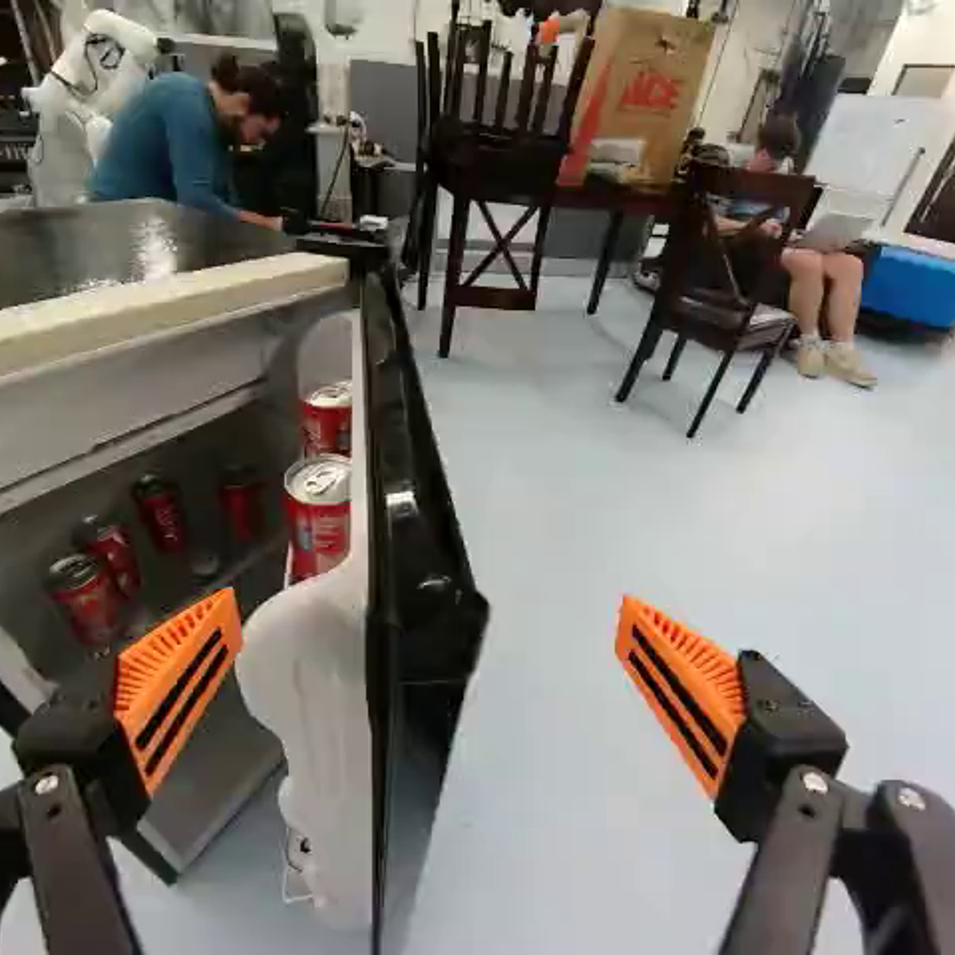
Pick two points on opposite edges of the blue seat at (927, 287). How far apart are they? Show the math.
Physical size ≈ 46.6 cm
Edges: (924, 328), (931, 251)
Size in the image = √((931 - 924)² + (328 - 251)²) = 77 px
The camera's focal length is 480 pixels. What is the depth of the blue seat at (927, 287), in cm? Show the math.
Depth = focal length × physical size / size in the image = 480 × 46.6 / 77 = 290.5 cm
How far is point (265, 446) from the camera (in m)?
0.712
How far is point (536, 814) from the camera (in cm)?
79.5
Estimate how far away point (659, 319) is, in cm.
194.2
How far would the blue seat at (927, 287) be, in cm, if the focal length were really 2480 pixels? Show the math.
Depth = focal length × physical size / size in the image = 2480 × 46.6 / 77 = 1500.9 cm
